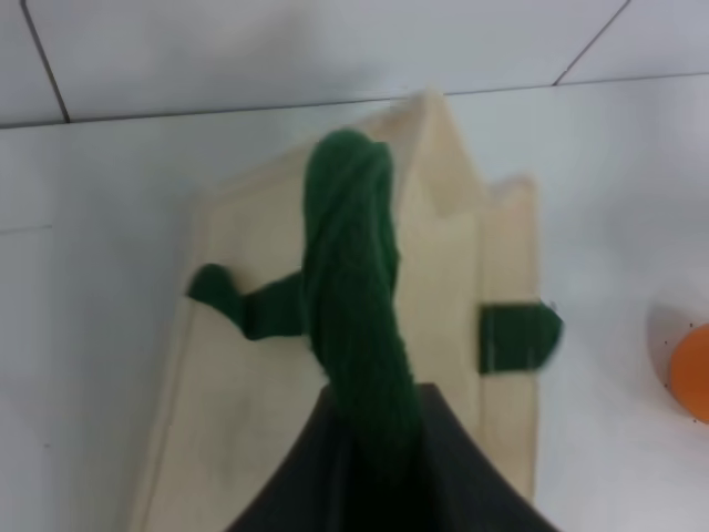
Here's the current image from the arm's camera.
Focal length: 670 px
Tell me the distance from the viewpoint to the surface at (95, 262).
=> Roughly 46.5 cm.
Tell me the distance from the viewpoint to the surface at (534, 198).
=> Roughly 56.2 cm.
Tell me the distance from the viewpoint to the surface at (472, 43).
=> Roughly 50.8 cm.
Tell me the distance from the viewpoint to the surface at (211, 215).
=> Roughly 49.0 cm.
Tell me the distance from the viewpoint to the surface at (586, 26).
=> Roughly 51.9 cm.
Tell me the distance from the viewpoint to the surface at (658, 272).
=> Roughly 58.1 cm.
